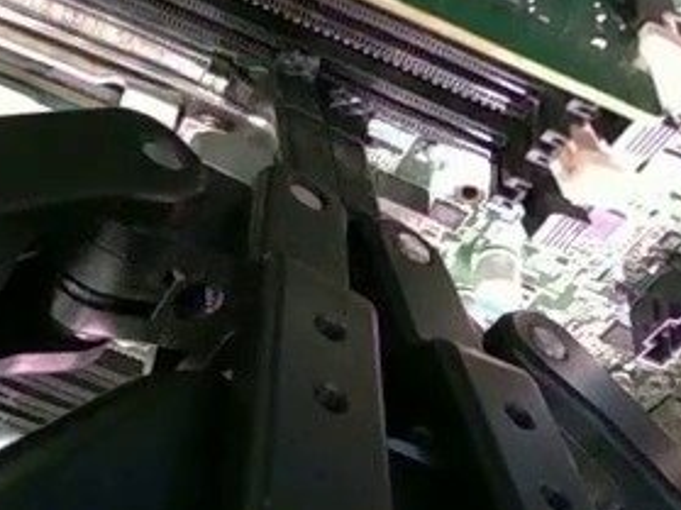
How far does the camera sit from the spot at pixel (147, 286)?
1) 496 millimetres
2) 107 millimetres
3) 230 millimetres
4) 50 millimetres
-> 2
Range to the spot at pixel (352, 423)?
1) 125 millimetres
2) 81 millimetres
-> 2
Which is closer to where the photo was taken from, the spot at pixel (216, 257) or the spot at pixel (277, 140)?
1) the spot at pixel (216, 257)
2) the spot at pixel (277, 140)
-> 1
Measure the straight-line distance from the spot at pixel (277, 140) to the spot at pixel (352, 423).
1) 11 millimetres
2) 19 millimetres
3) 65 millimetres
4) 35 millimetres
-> 3
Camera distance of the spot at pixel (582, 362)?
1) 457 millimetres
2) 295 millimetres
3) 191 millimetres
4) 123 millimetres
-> 4
